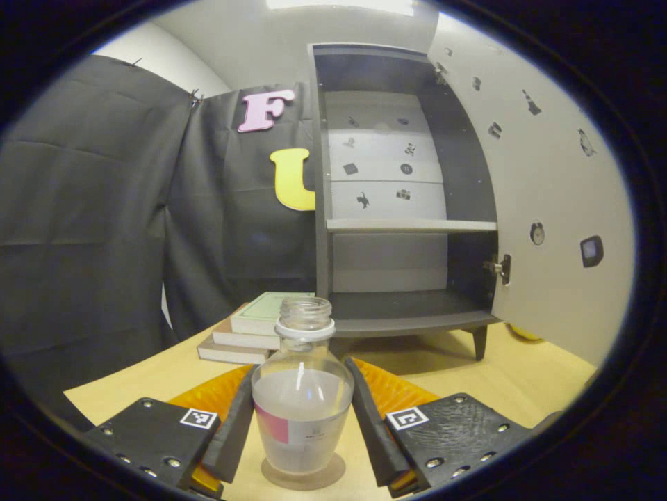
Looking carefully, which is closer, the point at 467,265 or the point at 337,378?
the point at 337,378

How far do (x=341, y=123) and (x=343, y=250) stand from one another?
513 mm

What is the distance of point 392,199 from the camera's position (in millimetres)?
663

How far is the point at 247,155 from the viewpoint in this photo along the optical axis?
87.7 cm

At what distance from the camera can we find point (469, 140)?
16.40 inches

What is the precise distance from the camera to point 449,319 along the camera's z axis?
385 millimetres

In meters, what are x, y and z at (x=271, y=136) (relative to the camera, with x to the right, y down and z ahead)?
(-0.274, -0.618, 0.891)

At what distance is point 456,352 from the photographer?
0.460m

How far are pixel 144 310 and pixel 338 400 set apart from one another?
3.169 feet

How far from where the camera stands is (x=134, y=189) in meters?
0.618

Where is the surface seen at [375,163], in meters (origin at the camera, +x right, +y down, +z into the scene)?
(0.145, -0.320, 0.665)

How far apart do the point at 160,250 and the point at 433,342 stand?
1116 mm

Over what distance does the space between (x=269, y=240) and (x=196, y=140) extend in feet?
2.494

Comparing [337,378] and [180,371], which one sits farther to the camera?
[180,371]

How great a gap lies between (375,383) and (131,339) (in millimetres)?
977

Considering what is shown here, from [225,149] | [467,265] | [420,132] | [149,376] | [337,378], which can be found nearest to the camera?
[337,378]

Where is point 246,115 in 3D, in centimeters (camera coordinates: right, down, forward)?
(-42.9, -82.5, 90.5)

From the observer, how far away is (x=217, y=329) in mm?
468

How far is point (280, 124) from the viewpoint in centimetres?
89.9

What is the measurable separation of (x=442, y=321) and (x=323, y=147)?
1.511 ft

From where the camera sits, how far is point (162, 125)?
70.5 cm

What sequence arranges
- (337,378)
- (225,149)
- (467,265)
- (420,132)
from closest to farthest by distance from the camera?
1. (337,378)
2. (467,265)
3. (420,132)
4. (225,149)

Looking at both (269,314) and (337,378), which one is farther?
(269,314)
